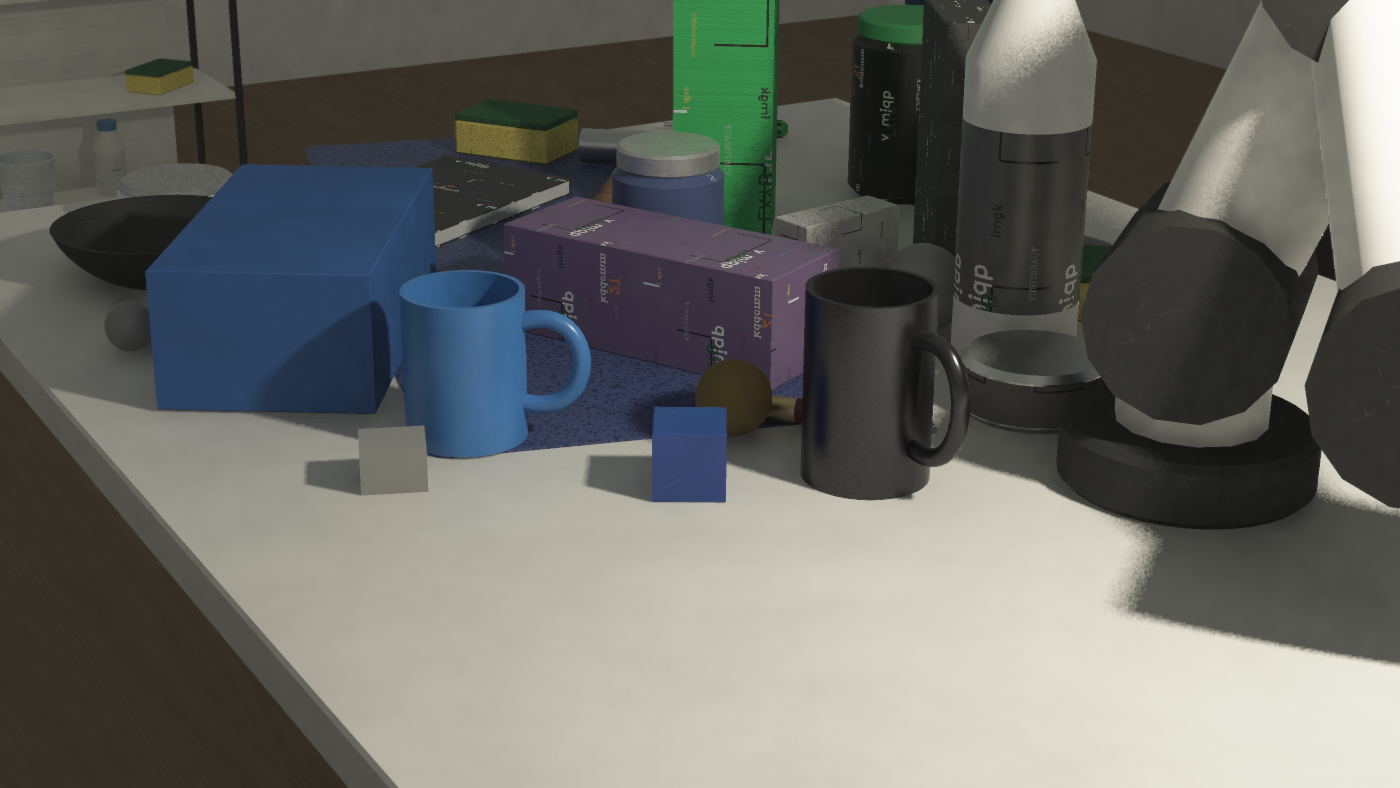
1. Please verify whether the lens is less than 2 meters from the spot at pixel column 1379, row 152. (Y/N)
Y
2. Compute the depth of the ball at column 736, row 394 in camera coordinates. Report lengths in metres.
1.19 meters
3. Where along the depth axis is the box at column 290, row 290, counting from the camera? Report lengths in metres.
1.21 meters
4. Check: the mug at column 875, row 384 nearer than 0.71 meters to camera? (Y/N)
N
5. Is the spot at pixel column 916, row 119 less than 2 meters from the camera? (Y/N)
Y
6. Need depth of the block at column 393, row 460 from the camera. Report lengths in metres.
1.13 meters
